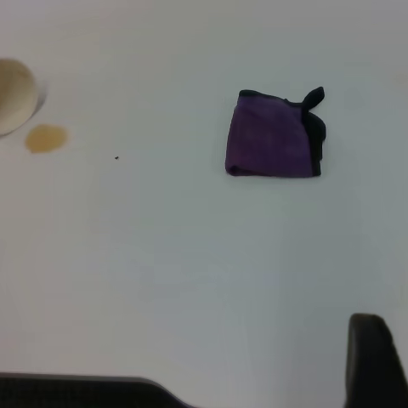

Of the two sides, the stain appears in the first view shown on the left.
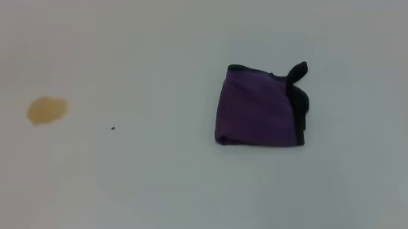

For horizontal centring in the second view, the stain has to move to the right.
